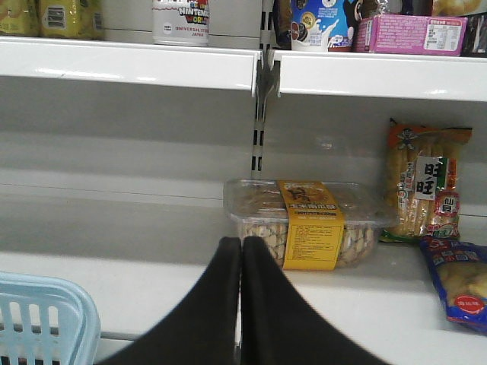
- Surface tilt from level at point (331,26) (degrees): 86 degrees
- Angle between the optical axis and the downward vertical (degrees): 69 degrees
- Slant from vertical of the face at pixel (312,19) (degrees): 6 degrees
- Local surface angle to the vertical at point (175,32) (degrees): 1 degree
